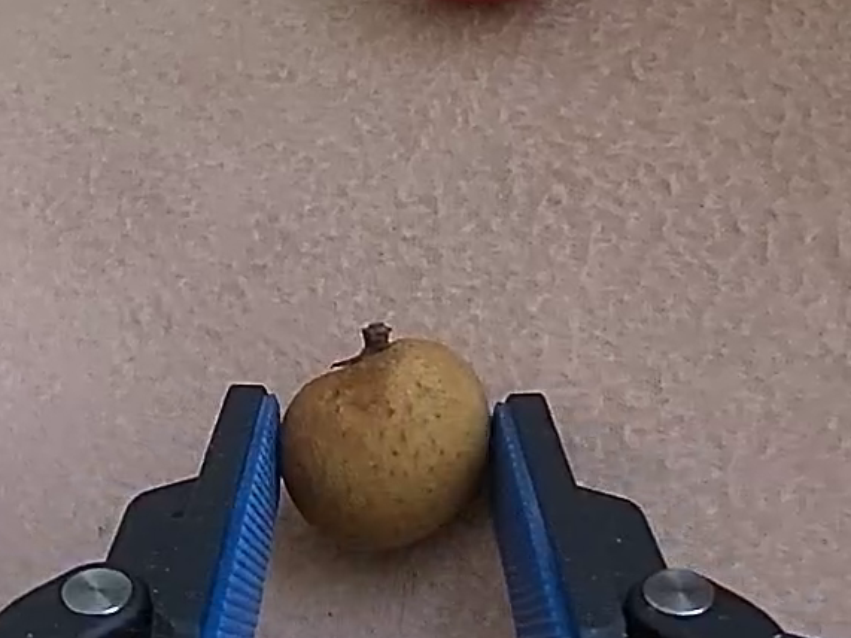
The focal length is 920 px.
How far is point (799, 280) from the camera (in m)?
0.13
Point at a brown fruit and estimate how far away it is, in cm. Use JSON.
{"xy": [380, 452], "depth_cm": 11.0}
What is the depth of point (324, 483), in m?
0.11
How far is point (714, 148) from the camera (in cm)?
14.3
